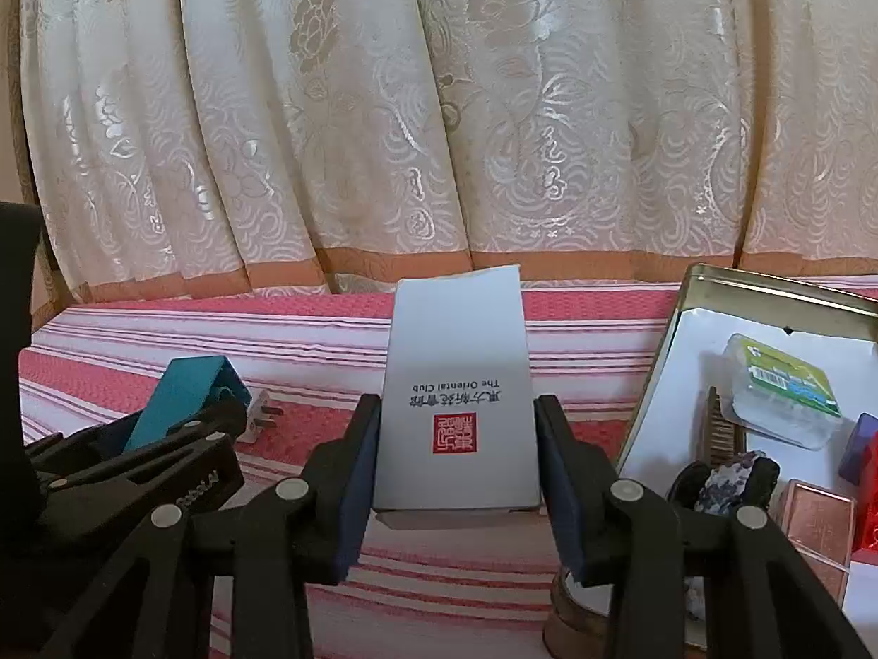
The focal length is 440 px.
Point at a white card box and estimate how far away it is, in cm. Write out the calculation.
Position in the image: (458, 394)
Endpoints: (382, 401), (534, 392)
Span in the image = √((534 - 382)² + (401 - 392)²) = 152 px
Actual span ≈ 4.0 cm
Depth = focal length · actual span / span in the image = 440 · 4.0 / 152 = 11.6 cm
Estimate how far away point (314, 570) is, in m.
0.063
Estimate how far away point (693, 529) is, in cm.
6.6
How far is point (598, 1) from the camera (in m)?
0.279
